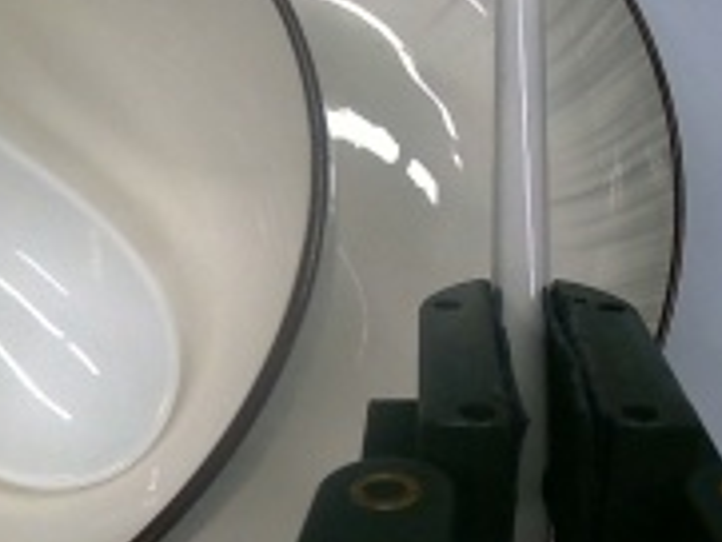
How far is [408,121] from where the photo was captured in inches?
7.03

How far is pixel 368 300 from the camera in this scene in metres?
0.169

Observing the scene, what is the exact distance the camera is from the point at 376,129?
7.04 inches

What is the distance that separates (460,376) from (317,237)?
0.111ft

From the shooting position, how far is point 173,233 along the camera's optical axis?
162mm

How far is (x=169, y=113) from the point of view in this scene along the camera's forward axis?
0.161 meters

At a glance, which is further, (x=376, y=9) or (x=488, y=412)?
(x=376, y=9)

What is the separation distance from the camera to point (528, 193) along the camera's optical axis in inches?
3.75

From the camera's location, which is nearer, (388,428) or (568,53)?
(388,428)

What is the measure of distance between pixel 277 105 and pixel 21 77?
0.061 metres

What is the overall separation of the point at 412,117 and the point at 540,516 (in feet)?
0.344

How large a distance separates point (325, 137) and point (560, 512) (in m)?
0.053

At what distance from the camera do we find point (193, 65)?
14.9cm

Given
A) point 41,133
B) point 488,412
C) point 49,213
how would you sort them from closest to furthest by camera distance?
1. point 488,412
2. point 49,213
3. point 41,133

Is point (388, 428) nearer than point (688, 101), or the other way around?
point (388, 428)

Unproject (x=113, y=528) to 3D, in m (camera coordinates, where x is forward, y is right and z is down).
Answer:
(0.142, -0.039, 0.042)

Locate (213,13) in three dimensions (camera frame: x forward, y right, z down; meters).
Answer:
(0.134, -0.021, -0.038)

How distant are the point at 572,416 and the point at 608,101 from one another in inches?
3.91

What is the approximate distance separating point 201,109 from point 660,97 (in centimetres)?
8.1

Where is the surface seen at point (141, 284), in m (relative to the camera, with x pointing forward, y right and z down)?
(0.151, -0.037, 0.003)

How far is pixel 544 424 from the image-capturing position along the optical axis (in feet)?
0.302

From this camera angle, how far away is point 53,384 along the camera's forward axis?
149mm

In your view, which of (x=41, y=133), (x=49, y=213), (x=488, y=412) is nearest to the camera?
(x=488, y=412)
